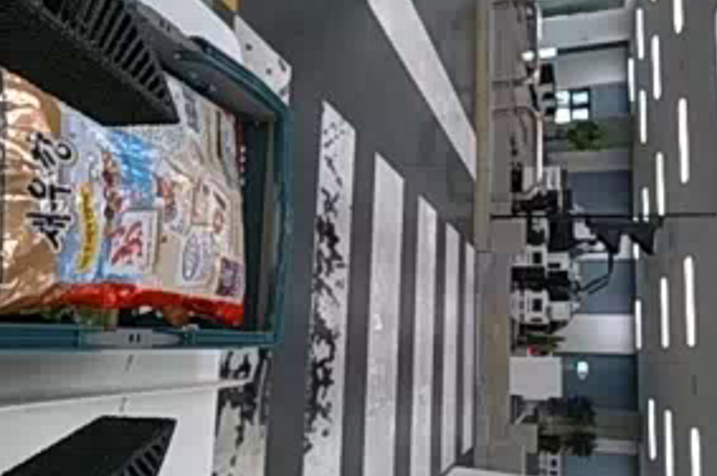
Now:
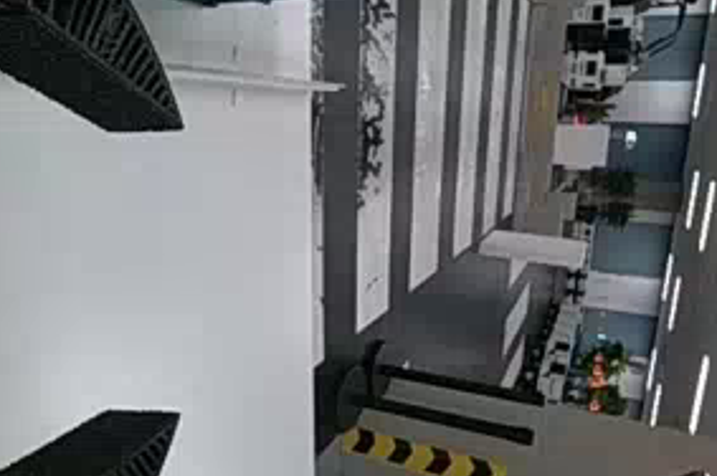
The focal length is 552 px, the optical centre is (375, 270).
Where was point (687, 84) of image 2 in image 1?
[627, 318]
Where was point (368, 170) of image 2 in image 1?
[317, 412]
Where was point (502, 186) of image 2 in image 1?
[460, 419]
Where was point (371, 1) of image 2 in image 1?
[324, 254]
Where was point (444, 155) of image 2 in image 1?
[398, 392]
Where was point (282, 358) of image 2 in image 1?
out of view
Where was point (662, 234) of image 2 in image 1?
[629, 464]
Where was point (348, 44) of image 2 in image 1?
[300, 293]
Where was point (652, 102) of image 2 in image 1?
[598, 334]
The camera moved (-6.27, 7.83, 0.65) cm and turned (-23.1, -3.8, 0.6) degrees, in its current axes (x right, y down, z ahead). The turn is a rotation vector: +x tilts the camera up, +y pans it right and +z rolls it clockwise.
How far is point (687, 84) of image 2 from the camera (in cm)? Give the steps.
In image 1: (627, 318)
Lens distortion: small
Corrected for the turn = (627, 318) rotated by (23.1, 3.8, -0.6) degrees = (687, 84)
Parallax in x = 687 − 687 = 0 px, too small to triangulate
Depth ≈ 1233.3 cm
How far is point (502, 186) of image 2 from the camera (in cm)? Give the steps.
In image 1: (460, 419)
Lens distortion: small
Corrected for the turn = (460, 419) rotated by (23.1, 3.8, -0.6) degrees = (496, 192)
Parallax in x = 496 − 502 = -6 px, too small to triangulate
Depth ≈ 565.4 cm
